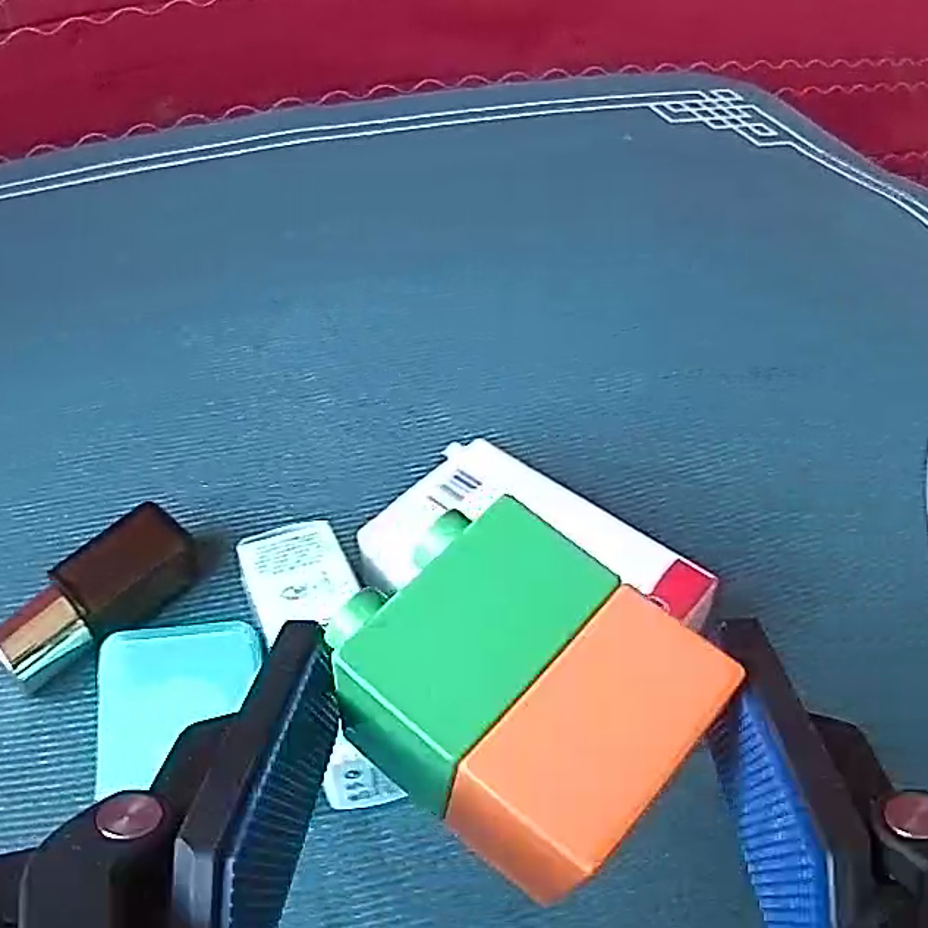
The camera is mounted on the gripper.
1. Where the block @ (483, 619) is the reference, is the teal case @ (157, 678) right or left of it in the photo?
left
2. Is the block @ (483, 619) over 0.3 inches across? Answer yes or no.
Yes
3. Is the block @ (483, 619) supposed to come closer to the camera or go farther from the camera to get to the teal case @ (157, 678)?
farther
